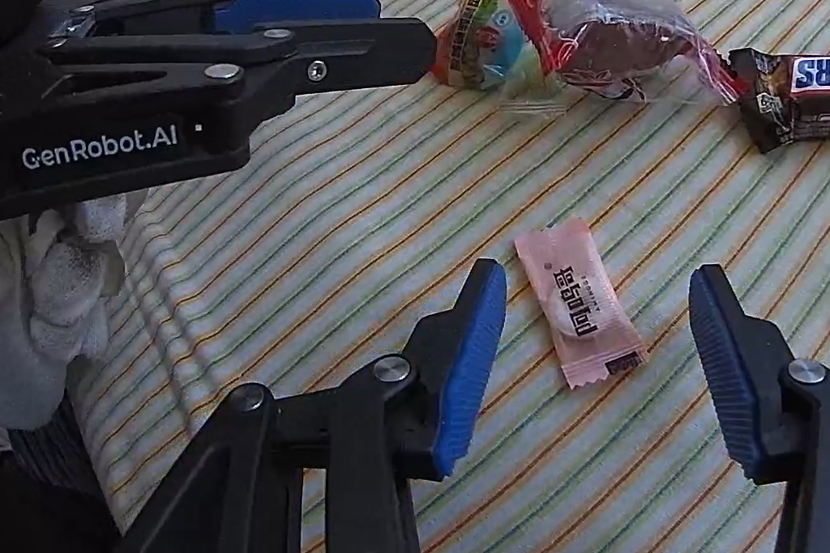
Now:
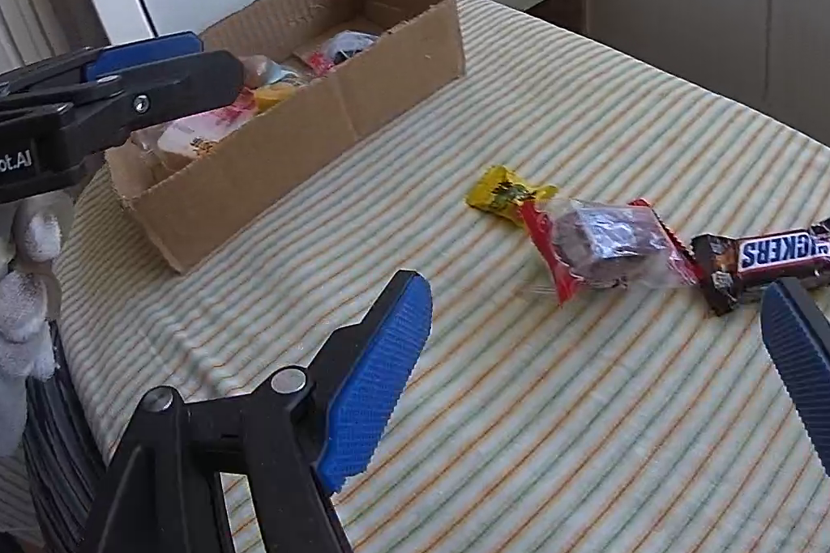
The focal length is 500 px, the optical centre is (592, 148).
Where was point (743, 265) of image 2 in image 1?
[798, 86]
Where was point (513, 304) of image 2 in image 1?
[491, 122]
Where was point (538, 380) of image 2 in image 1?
[510, 219]
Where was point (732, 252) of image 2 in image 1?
[783, 70]
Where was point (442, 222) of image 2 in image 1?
hidden
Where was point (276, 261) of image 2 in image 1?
hidden
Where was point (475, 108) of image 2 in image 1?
out of view
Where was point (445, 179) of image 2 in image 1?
out of view
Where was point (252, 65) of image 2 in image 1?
out of view
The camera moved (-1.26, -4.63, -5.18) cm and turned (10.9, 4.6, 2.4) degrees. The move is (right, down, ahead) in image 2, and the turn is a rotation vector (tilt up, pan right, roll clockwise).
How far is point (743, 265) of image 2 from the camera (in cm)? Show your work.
In image 1: (798, 86)
Lens distortion: too large to triangulate
Estimated depth ≈ 21.3 cm
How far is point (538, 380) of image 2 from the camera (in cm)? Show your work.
In image 1: (510, 219)
Lens distortion: too large to triangulate
Estimated depth ≈ 19.3 cm
